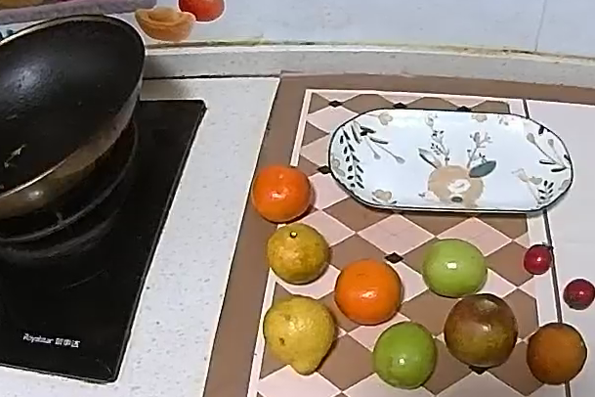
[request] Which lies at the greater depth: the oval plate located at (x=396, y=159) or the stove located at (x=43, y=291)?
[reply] the oval plate
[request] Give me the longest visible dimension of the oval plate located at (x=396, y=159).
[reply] ~27.5 cm
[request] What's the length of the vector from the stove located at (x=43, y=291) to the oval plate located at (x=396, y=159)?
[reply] ~41.8 cm
